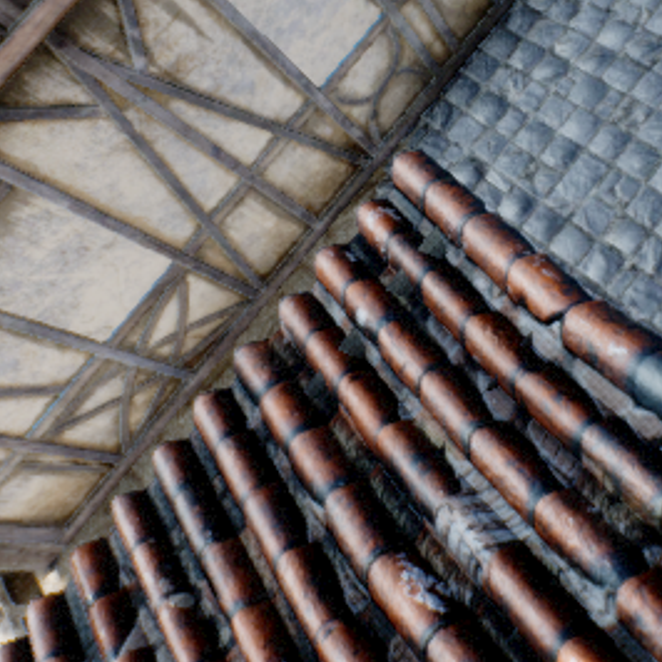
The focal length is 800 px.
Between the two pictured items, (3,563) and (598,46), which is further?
(3,563)

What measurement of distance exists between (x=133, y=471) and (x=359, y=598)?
16.3 feet

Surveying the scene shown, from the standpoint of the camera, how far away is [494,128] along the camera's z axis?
5.76 meters

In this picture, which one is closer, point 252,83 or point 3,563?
point 252,83

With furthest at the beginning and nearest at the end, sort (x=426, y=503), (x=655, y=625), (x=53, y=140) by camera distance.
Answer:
(x=53, y=140) → (x=426, y=503) → (x=655, y=625)

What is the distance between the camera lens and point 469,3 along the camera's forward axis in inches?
223

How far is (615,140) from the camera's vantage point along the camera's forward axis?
527 centimetres

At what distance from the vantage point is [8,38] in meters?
3.52

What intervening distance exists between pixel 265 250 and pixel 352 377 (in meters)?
3.94

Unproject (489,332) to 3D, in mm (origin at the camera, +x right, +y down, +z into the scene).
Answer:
(383, -6, 1918)

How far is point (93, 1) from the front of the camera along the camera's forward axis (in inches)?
155

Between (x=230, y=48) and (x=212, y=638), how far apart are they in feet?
11.3

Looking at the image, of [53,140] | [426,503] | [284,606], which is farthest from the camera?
[53,140]

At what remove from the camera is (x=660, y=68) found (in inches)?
205

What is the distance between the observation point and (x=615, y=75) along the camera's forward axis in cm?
537

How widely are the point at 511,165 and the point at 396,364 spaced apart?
3.96 m

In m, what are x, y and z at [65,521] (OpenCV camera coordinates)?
(-1.90, 1.30, 6.59)

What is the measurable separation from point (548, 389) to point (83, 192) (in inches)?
143

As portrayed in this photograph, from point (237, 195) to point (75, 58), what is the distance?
5.27ft

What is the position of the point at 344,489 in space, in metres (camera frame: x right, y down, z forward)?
(0.04, 0.35, 2.00)

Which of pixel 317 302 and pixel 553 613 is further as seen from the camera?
pixel 317 302

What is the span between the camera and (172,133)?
15.7ft

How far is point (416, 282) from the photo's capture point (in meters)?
2.18
